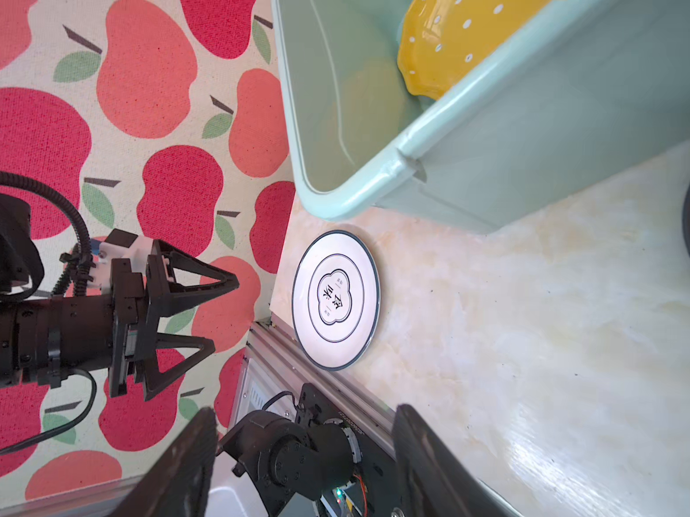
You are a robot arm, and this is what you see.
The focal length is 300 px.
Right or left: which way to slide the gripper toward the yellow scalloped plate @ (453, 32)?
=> right
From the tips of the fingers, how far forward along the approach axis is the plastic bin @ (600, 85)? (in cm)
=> 7.7
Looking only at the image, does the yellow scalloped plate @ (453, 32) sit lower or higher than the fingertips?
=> Higher.
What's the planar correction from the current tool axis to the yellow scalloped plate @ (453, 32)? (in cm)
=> right by 16.4 and up by 14.3
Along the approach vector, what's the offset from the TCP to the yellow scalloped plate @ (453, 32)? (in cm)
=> 31.8
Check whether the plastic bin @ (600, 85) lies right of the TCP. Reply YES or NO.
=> YES.
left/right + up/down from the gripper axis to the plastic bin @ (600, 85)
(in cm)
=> right by 12.6 and up by 9.1
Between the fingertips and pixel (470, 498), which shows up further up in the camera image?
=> The fingertips.
